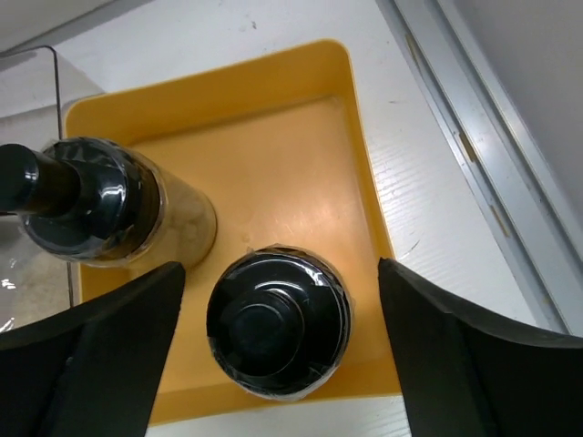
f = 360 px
distance from camera to pixel (494, 383): 6.4 centimetres.
Euclidean pixel (49, 260)–pixel (485, 394): 30.6 centimetres.
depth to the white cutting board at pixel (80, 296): White cutting board not visible.
